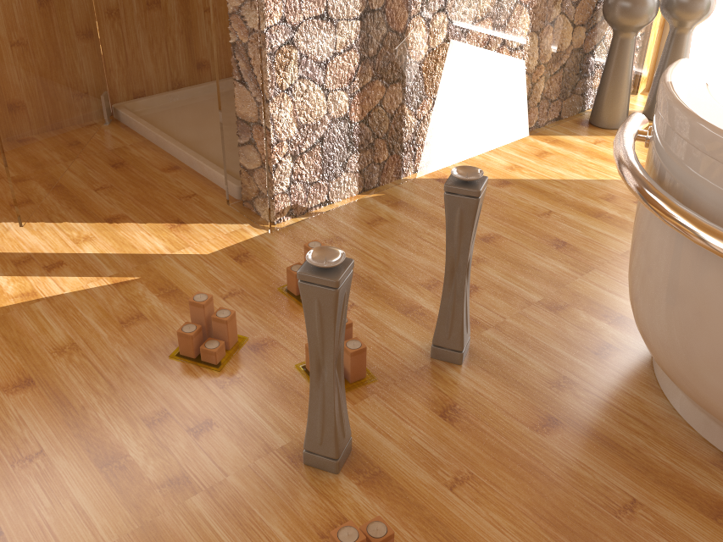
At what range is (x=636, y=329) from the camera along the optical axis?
1.92 metres

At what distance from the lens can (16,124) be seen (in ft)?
7.23

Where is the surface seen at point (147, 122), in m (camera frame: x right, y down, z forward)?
(-0.85, -0.59, 2.94)

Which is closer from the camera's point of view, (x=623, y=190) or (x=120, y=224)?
(x=120, y=224)

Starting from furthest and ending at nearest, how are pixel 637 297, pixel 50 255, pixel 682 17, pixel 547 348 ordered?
pixel 682 17
pixel 50 255
pixel 547 348
pixel 637 297

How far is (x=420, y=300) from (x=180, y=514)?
87 cm

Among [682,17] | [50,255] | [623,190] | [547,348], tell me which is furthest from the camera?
[682,17]

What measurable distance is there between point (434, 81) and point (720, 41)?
4.89ft

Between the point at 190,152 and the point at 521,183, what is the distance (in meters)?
1.19

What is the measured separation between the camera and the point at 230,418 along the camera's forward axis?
162 centimetres

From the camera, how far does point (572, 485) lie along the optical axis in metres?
1.49

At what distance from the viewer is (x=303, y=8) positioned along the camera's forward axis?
2.03 m

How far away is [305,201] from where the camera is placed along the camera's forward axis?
2.34m

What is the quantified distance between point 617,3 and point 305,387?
198 centimetres

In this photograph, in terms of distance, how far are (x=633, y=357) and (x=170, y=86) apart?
90.3 inches

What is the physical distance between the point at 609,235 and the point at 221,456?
4.59 ft

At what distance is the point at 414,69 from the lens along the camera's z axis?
7.92ft

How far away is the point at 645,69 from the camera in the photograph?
11.0ft

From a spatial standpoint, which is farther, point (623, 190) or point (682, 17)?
point (682, 17)

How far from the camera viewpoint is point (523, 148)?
9.45 feet

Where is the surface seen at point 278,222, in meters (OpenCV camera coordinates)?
(-0.26, -0.15, 2.30)

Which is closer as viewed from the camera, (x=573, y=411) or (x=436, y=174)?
(x=573, y=411)

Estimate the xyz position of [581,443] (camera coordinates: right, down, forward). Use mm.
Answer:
(454, 357, 1583)
